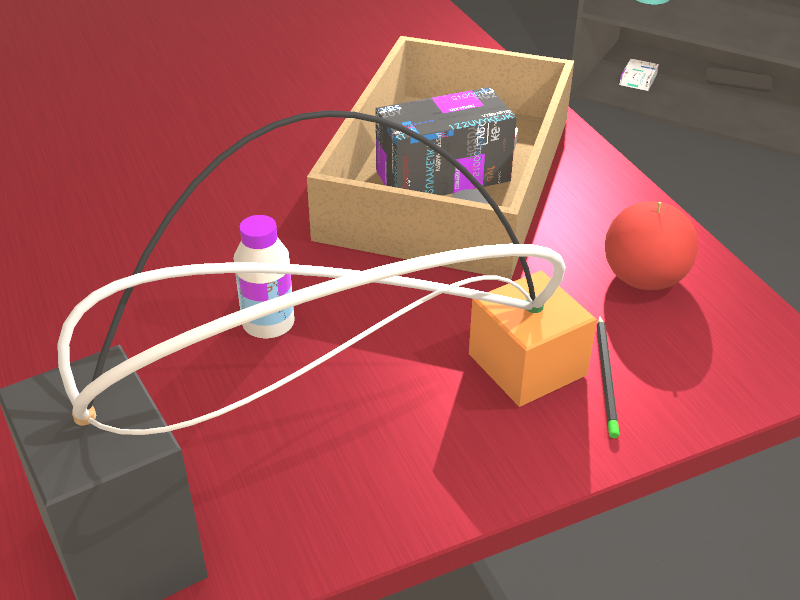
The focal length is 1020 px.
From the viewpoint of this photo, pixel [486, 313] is 0.824 metres away.
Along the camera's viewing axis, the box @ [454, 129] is 1.005 metres out.
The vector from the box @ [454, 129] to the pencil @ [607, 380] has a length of 0.307 metres.
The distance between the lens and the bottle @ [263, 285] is 0.855 metres.
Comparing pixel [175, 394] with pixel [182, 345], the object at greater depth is pixel [175, 394].
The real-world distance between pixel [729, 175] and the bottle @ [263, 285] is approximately 1.561 metres.
